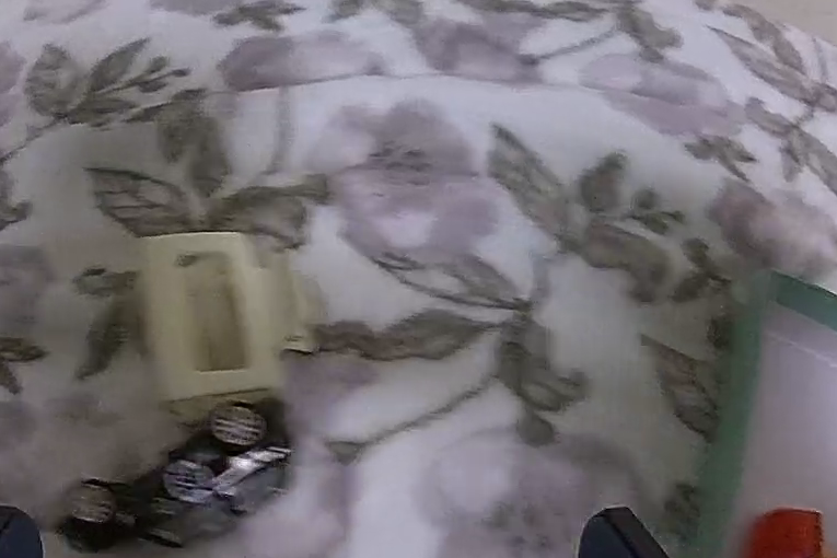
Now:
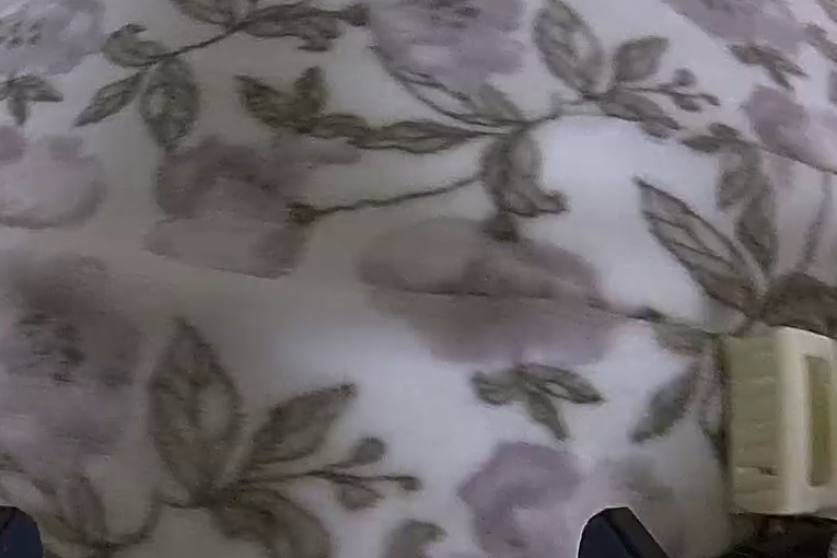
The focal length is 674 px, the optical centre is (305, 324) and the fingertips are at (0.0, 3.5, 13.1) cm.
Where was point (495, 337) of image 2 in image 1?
out of view
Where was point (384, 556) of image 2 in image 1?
out of view
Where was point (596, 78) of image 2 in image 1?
[70, 99]
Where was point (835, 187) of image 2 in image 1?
[301, 95]
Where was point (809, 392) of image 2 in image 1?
[190, 285]
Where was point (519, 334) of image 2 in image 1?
out of view
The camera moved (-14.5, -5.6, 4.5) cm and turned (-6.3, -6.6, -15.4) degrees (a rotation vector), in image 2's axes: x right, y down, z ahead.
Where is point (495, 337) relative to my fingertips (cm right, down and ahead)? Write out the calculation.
In image 1: out of view, so can't triangulate
Depth by eye ≈ 18.2 cm
Right of the camera ≈ 5.3 cm
Down from the camera ≈ 0.4 cm
Offset = (right, down, depth) − fingertips = (5.3, 0.4, 18.2) − (0.0, 3.5, 13.1) = (5.3, -3.1, 5.1) cm
Between the fingers? no
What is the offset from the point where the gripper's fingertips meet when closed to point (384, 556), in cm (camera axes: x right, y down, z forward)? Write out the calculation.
In image 1: out of view, so can't triangulate
Depth by eye ≈ 17.0 cm
Right of the camera ≈ 2.1 cm
Down from the camera ≈ 6.1 cm
Offset = (right, down, depth) − fingertips = (2.1, 6.1, 17.0) − (0.0, 3.5, 13.1) = (2.1, 2.6, 3.9) cm
Between the fingers? no
